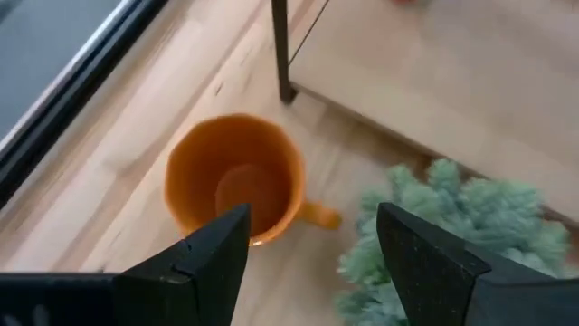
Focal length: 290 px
### Need depth of the spot at (508, 244) from the camera. Answer in cm. Round it.
15 centimeters.

### Along the viewing direction, how far away is the spot at (466, 292) (cm)? Round it.
6 centimeters.

### Distance from camera: which is greater, the spot at (33, 124) or the spot at (187, 19)?
The spot at (187, 19).

